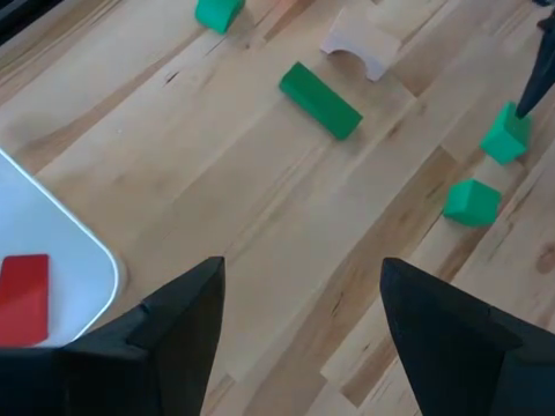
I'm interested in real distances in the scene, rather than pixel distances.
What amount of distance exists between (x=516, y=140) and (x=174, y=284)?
36.8 cm

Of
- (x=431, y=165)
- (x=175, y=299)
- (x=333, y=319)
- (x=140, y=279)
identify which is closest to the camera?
(x=175, y=299)

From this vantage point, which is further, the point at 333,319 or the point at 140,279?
the point at 333,319

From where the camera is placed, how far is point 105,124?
301mm

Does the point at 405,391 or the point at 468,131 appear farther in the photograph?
the point at 468,131

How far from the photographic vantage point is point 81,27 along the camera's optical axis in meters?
0.310

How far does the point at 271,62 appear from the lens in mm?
337

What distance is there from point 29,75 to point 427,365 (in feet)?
1.129

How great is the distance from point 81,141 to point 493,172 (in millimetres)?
372

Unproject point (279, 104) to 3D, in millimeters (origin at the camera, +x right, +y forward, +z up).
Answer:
(1, 332, 91)

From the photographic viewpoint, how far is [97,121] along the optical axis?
300 mm

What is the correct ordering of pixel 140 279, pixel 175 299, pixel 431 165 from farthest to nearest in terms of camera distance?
pixel 431 165 > pixel 140 279 > pixel 175 299

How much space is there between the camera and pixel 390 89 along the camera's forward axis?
0.357 metres

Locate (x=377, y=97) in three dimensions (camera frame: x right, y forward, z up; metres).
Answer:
(0.094, 0.353, 0.104)

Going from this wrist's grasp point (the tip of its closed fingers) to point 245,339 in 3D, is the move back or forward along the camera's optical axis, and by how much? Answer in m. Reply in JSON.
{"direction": "forward", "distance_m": 0.185}

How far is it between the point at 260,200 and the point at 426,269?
160mm

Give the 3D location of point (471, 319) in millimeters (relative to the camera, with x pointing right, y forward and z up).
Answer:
(36, 70, -21)

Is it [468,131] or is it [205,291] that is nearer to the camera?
[205,291]

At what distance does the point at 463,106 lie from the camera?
0.369 meters

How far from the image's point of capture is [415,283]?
8.7 centimetres

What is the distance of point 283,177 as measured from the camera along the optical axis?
322 mm

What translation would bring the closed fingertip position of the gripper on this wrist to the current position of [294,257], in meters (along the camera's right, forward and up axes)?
(0.004, 0.203, -0.021)

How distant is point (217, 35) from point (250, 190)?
0.143 metres

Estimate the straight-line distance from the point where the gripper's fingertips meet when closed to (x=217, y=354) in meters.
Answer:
0.210

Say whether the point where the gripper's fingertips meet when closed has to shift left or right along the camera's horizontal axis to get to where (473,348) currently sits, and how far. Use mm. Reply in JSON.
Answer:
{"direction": "right", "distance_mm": 25}

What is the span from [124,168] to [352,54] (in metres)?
0.231

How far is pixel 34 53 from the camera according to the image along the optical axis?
0.980ft
